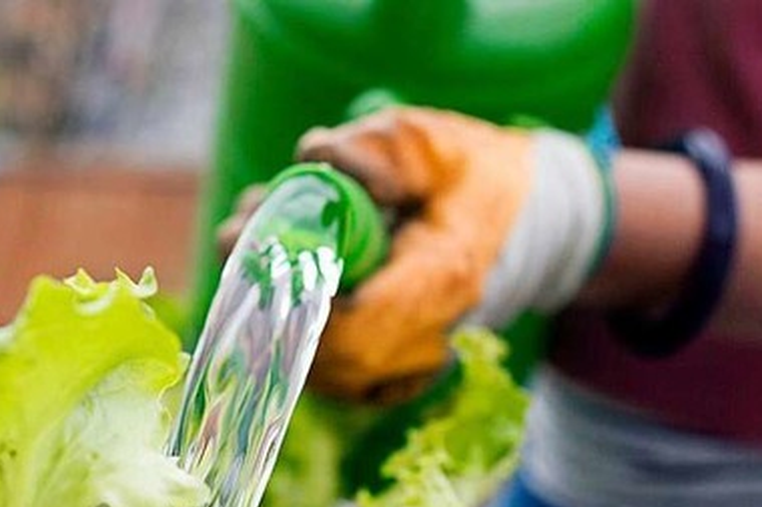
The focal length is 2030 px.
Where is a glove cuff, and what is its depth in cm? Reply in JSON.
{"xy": [552, 231], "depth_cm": 73.8}
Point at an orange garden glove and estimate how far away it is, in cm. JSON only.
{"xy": [456, 237], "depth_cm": 71.0}
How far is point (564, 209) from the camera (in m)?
0.734
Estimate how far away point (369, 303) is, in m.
0.691
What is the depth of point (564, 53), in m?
0.798
